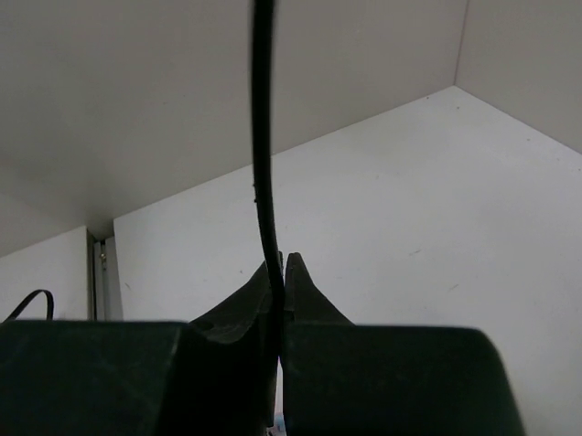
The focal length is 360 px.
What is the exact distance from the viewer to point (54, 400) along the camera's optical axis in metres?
0.030

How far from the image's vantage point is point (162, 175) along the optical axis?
588 millimetres

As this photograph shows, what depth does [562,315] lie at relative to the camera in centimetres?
37.2

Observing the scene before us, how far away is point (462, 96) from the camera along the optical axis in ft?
2.240

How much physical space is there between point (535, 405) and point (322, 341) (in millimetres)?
399

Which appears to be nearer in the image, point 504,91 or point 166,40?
point 166,40

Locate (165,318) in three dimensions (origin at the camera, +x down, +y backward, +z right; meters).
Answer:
(0.126, -0.453, -0.158)

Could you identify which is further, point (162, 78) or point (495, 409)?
point (162, 78)

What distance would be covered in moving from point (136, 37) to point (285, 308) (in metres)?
0.489

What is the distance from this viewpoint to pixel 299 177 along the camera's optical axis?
0.595 meters

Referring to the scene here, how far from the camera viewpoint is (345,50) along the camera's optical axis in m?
0.581

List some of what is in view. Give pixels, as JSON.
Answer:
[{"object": "long thin black wire", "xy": [262, 135]}]

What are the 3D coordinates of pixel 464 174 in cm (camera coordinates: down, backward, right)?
(-6.7, -53.9, 26.5)

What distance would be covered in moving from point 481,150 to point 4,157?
698 mm

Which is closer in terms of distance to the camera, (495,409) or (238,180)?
(495,409)

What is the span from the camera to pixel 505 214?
1.559ft

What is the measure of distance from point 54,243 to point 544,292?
68.2cm

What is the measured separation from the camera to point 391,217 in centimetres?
50.4
